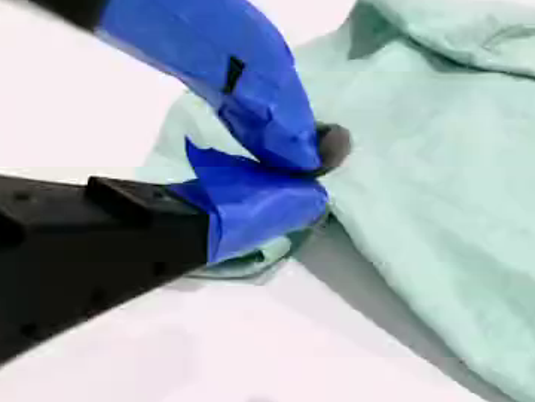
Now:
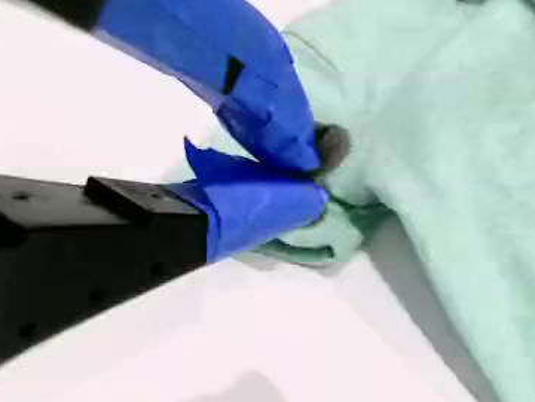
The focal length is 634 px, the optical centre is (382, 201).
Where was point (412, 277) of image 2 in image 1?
[346, 268]
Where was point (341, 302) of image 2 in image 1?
[278, 301]
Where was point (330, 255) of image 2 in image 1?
[263, 264]
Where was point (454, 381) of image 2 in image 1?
[402, 344]
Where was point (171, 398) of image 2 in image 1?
out of view
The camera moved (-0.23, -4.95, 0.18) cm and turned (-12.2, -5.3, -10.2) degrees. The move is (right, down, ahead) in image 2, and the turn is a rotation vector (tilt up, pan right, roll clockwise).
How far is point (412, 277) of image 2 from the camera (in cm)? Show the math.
Same point in image 1: (346, 268)
Lens distortion: too large to triangulate
Depth by eye ≈ 21.2 cm
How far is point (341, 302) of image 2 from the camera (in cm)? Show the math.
Same point in image 1: (278, 301)
Lens distortion: too large to triangulate
Depth by eye ≈ 20.5 cm
